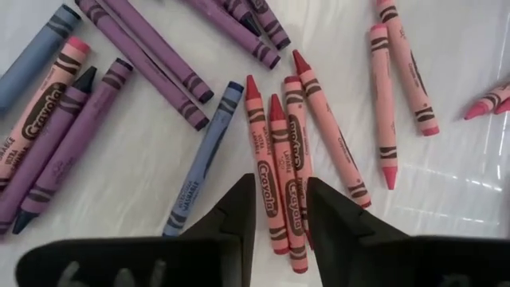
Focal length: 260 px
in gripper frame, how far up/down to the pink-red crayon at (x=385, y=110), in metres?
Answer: The TCP, moving up or down in the gripper frame to center on the pink-red crayon at (x=385, y=110), needs to go 0.022 metres up.
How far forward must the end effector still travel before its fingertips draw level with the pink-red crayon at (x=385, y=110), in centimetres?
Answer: It's 5.0 centimetres.
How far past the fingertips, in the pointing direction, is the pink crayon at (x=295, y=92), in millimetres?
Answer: Roughly 45 millimetres.
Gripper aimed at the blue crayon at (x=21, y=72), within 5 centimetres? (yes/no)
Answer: No
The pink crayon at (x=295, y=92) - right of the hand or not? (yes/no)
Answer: Yes
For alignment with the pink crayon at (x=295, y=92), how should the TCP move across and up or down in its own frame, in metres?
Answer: To line the gripper up with the pink crayon at (x=295, y=92) in its own frame, it should move 0.010 metres right and 0.033 metres up.
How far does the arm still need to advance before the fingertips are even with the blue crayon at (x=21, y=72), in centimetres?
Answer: That'd be 2.7 centimetres.
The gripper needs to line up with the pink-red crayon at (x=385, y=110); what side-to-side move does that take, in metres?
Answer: Roughly 0.063 metres right for the pink-red crayon at (x=385, y=110).
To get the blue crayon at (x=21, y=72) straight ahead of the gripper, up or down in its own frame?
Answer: In gripper coordinates, pointing straight at the blue crayon at (x=21, y=72) requires the gripper to move up.
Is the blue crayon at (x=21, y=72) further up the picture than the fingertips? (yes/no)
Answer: Yes.
